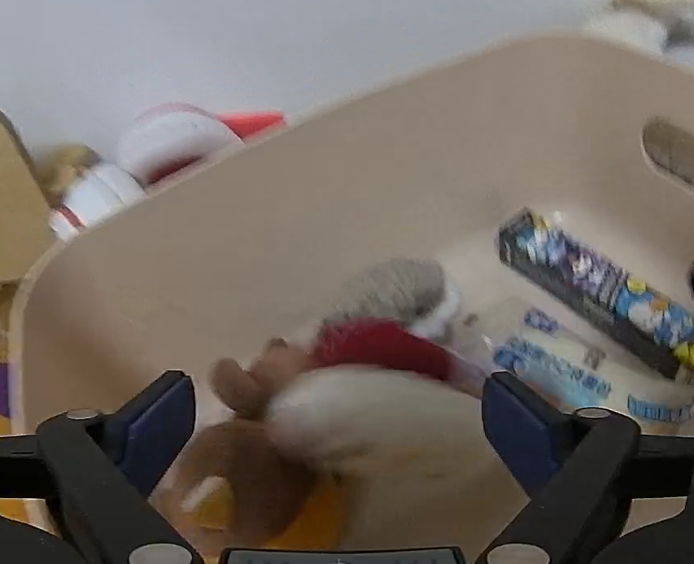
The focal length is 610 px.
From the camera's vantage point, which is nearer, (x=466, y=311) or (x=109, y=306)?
(x=109, y=306)

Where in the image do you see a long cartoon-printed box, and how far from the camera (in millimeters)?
[626,303], 266 millimeters

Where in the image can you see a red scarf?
(386, 347)

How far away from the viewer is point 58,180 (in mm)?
350

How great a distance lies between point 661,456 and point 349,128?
0.663 feet

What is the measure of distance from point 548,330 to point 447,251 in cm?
7.6

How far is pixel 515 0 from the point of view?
399 millimetres

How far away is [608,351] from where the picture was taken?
0.878ft

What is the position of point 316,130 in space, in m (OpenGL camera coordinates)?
(-0.013, 0.064, -0.251)

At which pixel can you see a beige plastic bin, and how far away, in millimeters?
[308, 185], 263 millimeters

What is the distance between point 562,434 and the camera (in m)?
0.104

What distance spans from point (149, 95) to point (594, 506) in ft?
1.257

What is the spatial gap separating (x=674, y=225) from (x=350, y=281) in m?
0.170

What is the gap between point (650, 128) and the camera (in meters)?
0.269

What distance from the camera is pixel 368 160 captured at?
0.890 ft

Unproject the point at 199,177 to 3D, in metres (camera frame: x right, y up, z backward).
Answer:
(-0.058, 0.041, -0.234)

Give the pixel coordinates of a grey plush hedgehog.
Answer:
(394, 287)

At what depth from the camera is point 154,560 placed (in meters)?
0.063

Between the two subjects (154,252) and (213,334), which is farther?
(213,334)

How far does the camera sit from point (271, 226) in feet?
0.863

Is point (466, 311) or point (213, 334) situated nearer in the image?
point (213, 334)
